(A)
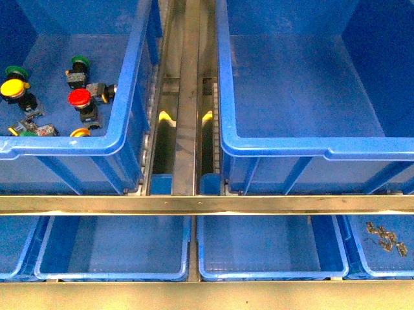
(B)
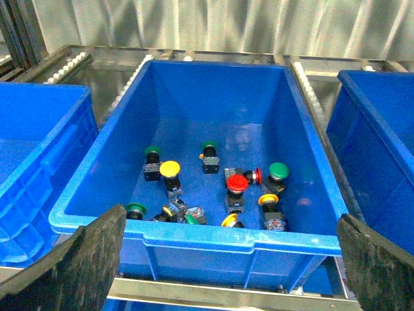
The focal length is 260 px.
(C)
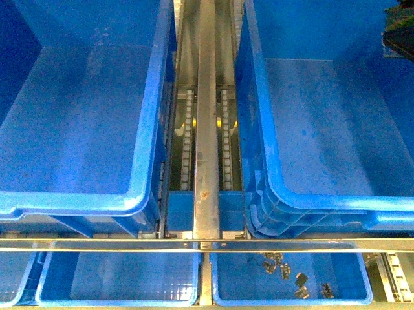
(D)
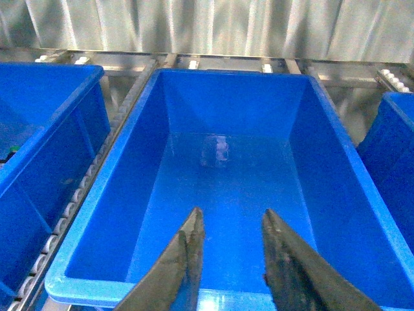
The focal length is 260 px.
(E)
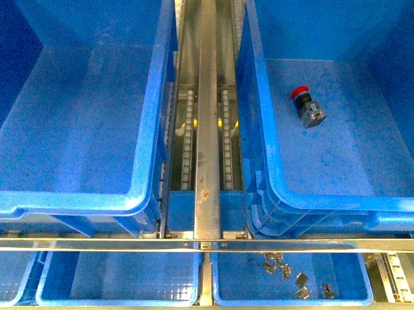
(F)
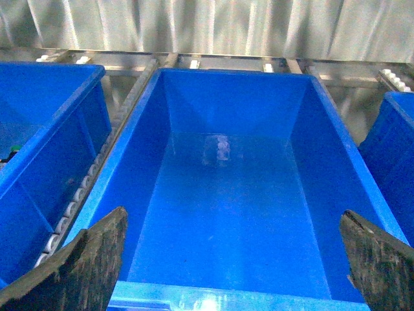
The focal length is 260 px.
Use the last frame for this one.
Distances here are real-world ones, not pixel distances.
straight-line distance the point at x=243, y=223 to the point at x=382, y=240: 0.414 meters
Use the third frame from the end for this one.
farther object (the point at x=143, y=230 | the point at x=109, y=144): the point at x=109, y=144
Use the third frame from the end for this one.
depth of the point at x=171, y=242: 0.077 meters
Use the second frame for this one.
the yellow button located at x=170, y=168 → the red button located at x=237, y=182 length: 0.136 meters
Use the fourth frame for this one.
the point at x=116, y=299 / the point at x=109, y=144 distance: 0.410 meters
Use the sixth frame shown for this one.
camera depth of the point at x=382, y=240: 0.081 meters
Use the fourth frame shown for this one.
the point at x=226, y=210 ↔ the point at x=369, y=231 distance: 0.259 meters
